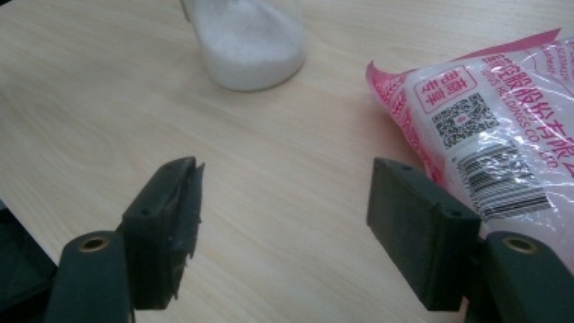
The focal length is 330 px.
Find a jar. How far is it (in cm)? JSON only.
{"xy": [251, 36], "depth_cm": 20.8}
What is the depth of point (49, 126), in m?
0.261
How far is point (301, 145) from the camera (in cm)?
20.1
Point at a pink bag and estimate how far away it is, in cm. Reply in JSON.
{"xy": [485, 127], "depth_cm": 12.9}
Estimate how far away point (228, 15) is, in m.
0.197
